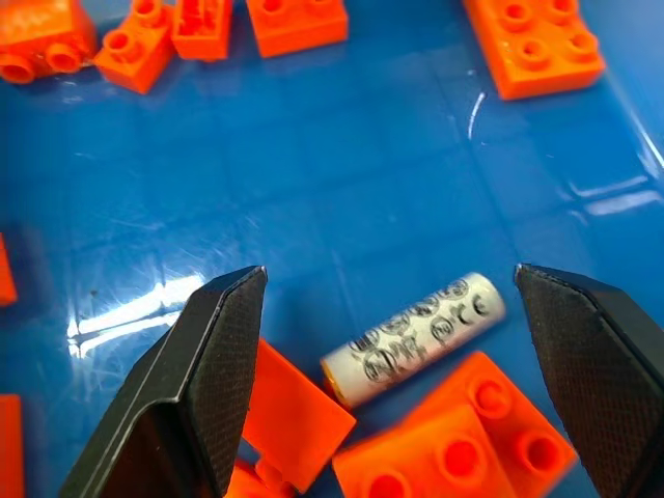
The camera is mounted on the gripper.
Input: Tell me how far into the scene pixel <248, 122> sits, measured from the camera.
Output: Close to 14.0 centimeters.
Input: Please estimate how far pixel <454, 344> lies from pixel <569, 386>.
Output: They're about 3.2 centimeters apart.
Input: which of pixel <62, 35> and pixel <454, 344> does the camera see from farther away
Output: That's pixel <62, 35>.
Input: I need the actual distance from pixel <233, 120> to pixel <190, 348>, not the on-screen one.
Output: Just about 9.7 centimeters.
